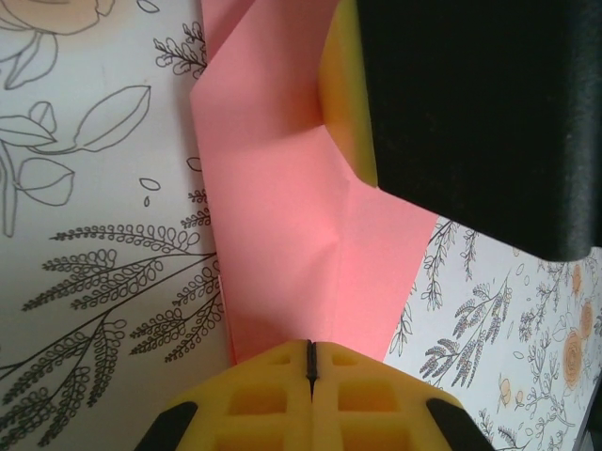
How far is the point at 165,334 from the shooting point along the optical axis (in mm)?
83

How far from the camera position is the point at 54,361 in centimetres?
7.0

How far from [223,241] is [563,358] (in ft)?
0.86

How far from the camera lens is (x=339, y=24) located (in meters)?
0.07

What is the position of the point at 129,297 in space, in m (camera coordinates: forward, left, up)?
(0.079, 0.038, -0.015)

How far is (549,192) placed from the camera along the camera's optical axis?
48 mm

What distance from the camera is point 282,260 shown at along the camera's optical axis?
0.10 metres

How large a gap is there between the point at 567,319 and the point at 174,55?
0.29 meters

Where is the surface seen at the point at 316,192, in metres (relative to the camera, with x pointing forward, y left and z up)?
(0.102, -0.003, 0.009)

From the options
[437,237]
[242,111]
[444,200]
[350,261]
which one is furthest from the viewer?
[437,237]

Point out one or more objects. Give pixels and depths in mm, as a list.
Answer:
- sheet [283, 236]: 96 mm

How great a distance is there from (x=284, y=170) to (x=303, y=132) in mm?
12

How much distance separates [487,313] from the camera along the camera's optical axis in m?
0.18

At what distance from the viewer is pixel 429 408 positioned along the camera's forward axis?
0.06 m

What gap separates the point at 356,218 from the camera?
115 millimetres

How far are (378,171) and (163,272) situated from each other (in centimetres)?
5.3

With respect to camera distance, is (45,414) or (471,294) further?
(471,294)

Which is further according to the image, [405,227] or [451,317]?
[451,317]
